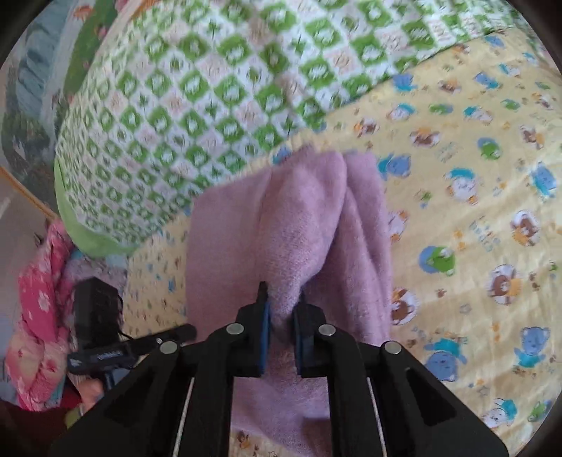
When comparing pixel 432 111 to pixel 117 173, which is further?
pixel 117 173

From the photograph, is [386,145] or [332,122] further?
[332,122]

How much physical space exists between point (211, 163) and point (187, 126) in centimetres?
8.4

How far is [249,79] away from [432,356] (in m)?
0.36

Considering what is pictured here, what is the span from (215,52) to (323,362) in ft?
1.13

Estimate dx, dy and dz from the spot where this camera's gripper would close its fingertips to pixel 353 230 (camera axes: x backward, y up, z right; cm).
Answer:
(-1.5, 3.8, 5.1)

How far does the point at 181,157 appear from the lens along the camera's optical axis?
0.34 m

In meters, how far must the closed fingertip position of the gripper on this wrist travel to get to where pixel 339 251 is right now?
0.05

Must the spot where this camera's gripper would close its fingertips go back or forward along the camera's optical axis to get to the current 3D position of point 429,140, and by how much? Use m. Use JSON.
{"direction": "forward", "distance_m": 0.030}

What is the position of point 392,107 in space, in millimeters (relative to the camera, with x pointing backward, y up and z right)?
(-200, 148, 134)

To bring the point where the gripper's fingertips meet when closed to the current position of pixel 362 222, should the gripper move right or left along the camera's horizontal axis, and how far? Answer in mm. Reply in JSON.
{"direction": "right", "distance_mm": 63}

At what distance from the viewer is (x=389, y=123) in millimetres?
199

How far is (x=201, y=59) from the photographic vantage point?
0.22 meters

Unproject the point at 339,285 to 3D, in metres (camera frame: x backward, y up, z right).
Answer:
(-0.134, -0.034, 0.039)

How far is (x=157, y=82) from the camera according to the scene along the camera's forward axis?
23.2 centimetres

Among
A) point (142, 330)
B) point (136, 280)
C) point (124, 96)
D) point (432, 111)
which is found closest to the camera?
point (432, 111)

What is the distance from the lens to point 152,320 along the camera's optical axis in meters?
0.39

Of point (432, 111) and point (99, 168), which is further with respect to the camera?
point (99, 168)

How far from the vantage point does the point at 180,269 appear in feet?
1.21

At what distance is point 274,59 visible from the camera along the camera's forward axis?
0.21 m

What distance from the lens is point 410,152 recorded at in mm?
170

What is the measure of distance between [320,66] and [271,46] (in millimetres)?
69

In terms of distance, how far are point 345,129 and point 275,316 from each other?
0.758 ft

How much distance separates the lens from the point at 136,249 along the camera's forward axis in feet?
1.95

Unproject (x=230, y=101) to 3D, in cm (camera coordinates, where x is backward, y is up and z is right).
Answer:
(-26.7, 18.9, -7.1)

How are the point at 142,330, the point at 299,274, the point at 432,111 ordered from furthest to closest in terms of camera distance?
the point at 142,330 → the point at 432,111 → the point at 299,274

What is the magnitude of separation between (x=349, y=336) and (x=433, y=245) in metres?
0.12
